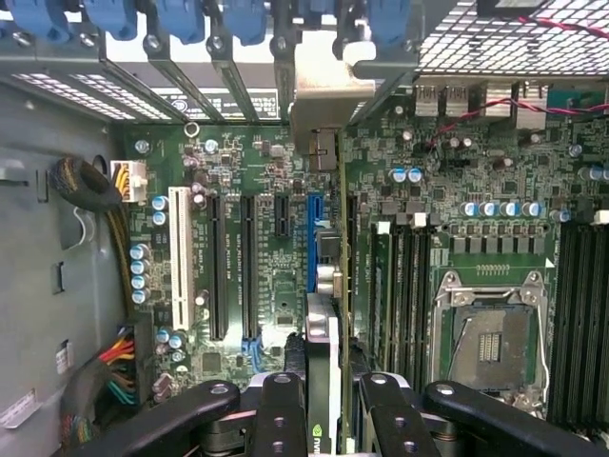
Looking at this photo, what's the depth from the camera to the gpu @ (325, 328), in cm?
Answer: 13.1
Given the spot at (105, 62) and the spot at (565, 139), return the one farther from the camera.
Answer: spot at (565, 139)
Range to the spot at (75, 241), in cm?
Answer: 18.7
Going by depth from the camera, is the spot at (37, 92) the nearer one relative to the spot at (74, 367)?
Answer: yes
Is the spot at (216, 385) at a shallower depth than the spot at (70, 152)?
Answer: yes
